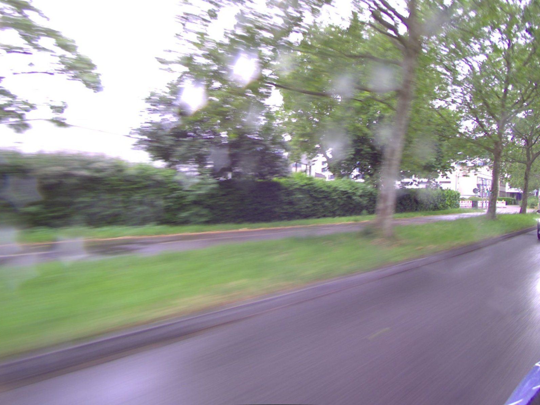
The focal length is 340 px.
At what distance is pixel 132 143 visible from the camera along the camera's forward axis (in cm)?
1737

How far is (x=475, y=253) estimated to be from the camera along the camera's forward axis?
9290 mm

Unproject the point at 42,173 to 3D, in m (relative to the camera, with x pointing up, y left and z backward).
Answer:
(0.93, 7.67, -11.49)

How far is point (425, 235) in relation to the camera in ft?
38.8

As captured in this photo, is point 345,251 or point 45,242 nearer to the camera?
point 345,251

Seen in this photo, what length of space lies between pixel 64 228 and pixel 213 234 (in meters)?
5.37

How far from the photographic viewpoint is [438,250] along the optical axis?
8.77 meters

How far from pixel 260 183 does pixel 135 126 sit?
23.5 feet

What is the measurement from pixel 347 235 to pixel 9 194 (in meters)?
11.2

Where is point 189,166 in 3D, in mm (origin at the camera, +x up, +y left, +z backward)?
(1684, 3948, -16496)

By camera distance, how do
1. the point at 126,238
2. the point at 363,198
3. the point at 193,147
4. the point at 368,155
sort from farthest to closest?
the point at 368,155
the point at 363,198
the point at 193,147
the point at 126,238

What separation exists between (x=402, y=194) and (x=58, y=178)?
90.7 ft

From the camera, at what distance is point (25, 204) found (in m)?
11.6

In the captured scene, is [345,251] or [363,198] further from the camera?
[363,198]

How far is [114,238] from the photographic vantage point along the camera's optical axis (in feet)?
35.7

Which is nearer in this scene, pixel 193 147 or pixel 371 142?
pixel 193 147

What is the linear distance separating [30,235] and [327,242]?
870cm

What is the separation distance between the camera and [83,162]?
12954mm

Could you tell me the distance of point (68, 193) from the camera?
40.1ft

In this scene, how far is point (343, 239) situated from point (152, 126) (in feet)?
36.7

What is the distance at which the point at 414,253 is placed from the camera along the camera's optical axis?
8.18 metres

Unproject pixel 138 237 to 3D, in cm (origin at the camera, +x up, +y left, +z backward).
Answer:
(-110, 436, -1125)

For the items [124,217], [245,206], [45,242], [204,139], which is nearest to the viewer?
[45,242]
